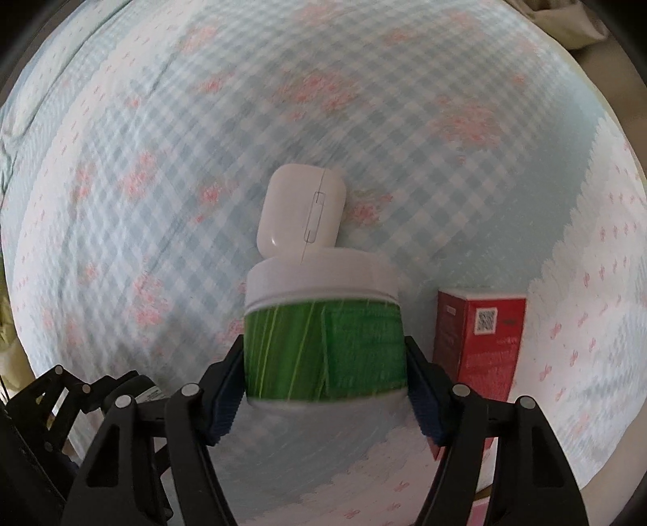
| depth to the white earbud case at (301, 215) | 11.7 centimeters. |
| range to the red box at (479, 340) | 8.8 centimeters. |
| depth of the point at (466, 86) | 10.9 centimeters. |
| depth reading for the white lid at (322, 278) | 8.3 centimeters. |
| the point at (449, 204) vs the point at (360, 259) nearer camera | The point at (360, 259). |
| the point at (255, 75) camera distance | 11.8 centimeters. |
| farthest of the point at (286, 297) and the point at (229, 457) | The point at (229, 457). |
